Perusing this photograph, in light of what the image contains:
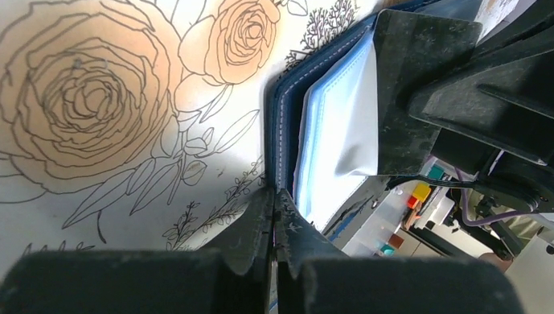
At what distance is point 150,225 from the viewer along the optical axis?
10.1 cm

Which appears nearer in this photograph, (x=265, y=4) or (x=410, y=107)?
(x=265, y=4)

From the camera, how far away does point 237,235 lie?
91 mm

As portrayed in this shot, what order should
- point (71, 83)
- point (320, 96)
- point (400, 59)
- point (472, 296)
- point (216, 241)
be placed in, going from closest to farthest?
point (472, 296) < point (71, 83) < point (216, 241) < point (320, 96) < point (400, 59)

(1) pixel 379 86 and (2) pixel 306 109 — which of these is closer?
(2) pixel 306 109

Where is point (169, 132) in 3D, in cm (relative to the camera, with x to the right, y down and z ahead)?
(-2.7, -0.6, 8.8)

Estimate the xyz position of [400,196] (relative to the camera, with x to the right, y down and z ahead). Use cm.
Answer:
(19.9, 6.4, 55.6)

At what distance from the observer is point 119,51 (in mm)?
66

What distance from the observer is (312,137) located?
0.134 m

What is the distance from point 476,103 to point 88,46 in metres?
0.171

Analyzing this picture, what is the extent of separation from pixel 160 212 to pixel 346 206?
215 mm

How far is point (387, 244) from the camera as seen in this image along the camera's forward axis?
826 millimetres

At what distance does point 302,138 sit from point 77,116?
0.273 ft

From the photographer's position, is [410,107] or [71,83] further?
[410,107]

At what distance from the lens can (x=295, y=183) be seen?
0.486 ft

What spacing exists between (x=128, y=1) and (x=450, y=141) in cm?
37.6

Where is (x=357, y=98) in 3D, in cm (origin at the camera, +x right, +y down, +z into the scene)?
(3.6, -2.6, 15.6)

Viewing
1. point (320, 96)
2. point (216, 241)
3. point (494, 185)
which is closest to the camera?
point (216, 241)

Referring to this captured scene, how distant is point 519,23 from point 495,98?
4.0cm

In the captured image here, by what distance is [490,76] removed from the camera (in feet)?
0.533

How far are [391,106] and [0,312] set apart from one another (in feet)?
0.546

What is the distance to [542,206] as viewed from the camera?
1.089 feet

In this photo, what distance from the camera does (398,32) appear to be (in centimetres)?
15.1
